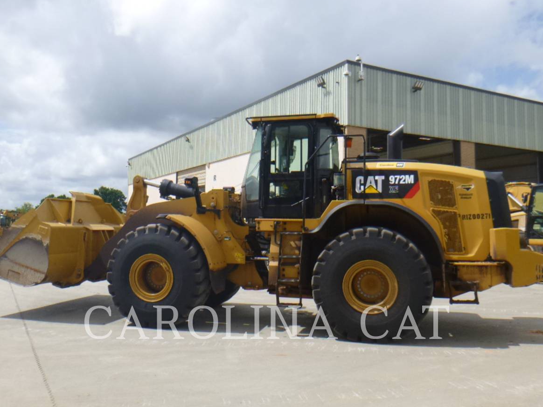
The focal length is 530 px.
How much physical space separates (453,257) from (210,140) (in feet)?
80.1

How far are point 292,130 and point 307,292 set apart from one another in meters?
2.18

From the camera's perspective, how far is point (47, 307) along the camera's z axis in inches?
348

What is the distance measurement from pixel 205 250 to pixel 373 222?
2252mm

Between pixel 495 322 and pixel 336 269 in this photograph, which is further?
pixel 495 322

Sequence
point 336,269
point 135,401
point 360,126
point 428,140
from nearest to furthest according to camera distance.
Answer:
point 135,401 → point 336,269 → point 360,126 → point 428,140

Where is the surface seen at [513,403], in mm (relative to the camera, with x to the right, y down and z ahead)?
(1925, 1597, 4309)

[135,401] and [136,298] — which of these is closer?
[135,401]

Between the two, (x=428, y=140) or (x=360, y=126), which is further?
(x=428, y=140)

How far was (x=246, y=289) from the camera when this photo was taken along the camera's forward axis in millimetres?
7703

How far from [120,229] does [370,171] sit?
4.00 metres

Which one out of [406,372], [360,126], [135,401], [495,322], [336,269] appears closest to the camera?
[135,401]

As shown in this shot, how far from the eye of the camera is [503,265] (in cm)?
652

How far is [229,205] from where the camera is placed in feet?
25.7

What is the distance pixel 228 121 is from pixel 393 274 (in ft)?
73.7

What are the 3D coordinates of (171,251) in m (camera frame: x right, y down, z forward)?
(-1.34, 0.65, 7.09)

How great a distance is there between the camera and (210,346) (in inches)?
245

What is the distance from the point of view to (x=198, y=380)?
4.87m

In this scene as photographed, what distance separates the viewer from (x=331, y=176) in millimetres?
7111

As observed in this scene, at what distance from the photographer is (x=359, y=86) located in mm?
19331

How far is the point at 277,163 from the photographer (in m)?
7.23

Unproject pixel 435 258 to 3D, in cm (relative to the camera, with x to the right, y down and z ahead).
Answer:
(206, 69, 670)

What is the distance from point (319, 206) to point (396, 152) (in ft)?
4.96
